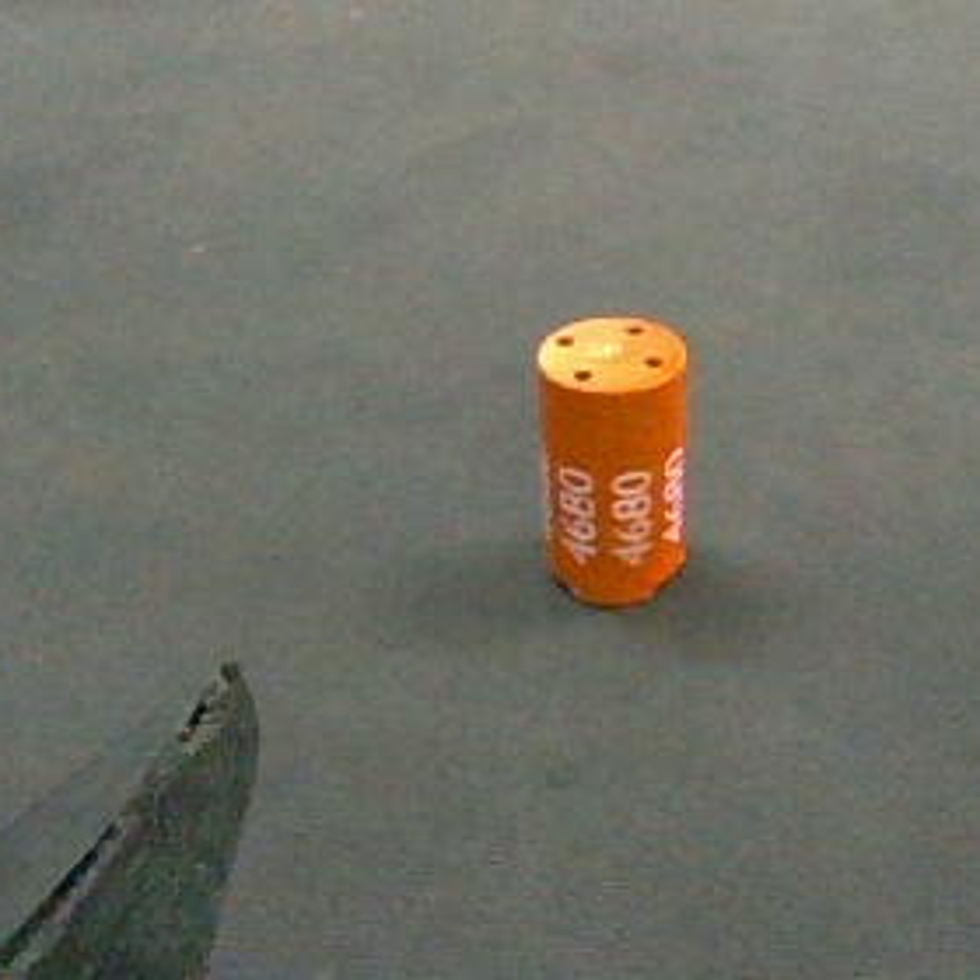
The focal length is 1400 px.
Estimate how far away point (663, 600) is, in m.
0.432
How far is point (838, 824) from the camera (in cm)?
35.6
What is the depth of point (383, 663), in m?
0.405
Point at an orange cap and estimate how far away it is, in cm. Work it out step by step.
Position in the image: (614, 456)
Edges: (612, 316), (612, 607)
Size in the image = 607 - 316 = 291 px
True size ≈ 8.9 cm
Distance = focal length * true size / size in the image = 1400 * 8.9 / 291 = 42.8 cm
